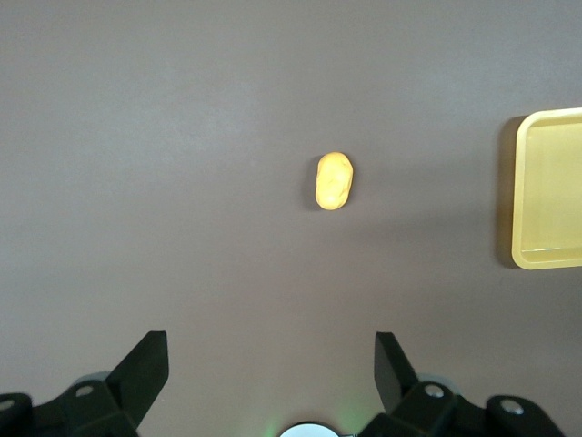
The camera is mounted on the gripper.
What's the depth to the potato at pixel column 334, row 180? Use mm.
Roughly 550 millimetres from the viewpoint.
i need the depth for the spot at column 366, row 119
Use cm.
That's 58.4 centimetres.
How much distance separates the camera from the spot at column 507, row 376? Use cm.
I'd say 66.0 centimetres.
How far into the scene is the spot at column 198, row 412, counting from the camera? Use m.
The depth is 0.708 metres.
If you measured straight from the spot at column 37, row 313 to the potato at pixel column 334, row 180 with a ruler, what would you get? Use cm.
Approximately 62.6 centimetres.
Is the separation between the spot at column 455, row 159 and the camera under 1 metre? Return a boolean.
true
